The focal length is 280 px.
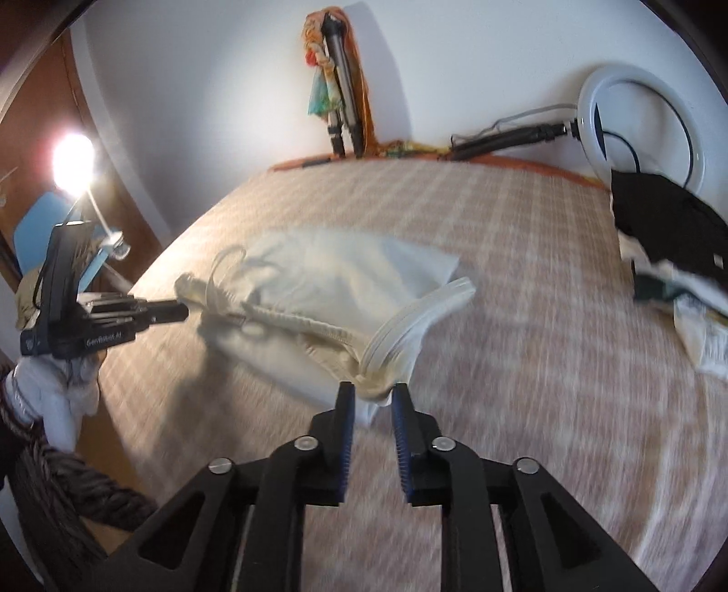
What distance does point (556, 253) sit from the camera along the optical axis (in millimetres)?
202

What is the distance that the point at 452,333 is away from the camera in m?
0.180

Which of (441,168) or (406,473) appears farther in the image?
(441,168)

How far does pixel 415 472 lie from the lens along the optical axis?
0.071m

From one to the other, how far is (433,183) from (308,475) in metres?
0.325

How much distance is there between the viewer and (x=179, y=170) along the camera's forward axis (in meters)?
0.731

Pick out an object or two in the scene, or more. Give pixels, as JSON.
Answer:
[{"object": "lamp", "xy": [73, 160]}, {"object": "ring light", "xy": [642, 123]}]

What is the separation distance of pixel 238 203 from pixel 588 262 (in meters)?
0.500

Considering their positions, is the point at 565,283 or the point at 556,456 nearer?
the point at 556,456

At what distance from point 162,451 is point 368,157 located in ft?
1.541

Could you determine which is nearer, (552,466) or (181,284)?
(552,466)

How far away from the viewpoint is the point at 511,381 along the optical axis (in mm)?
147

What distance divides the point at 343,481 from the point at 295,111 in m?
0.593

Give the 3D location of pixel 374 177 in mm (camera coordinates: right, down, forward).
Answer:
(10, -182, 347)

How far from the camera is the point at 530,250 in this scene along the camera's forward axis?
8.23 inches

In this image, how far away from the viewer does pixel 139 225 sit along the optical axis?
3.394 feet

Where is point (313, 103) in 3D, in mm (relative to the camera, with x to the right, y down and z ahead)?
(-85, -332, 349)

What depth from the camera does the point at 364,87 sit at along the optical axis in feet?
1.086
